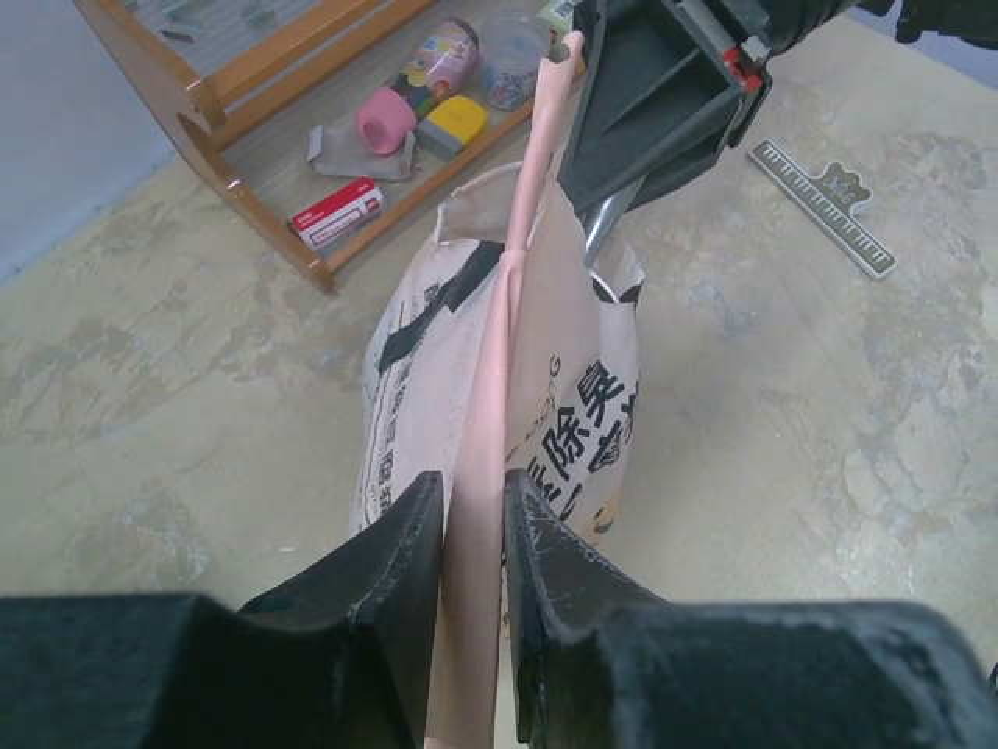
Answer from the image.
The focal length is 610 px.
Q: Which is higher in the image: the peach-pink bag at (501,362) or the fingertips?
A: the peach-pink bag at (501,362)
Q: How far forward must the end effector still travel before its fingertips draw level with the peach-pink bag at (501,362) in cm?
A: 1.4 cm
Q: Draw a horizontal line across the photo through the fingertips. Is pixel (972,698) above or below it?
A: below
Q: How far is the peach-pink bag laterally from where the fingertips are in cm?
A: right 0.7 cm
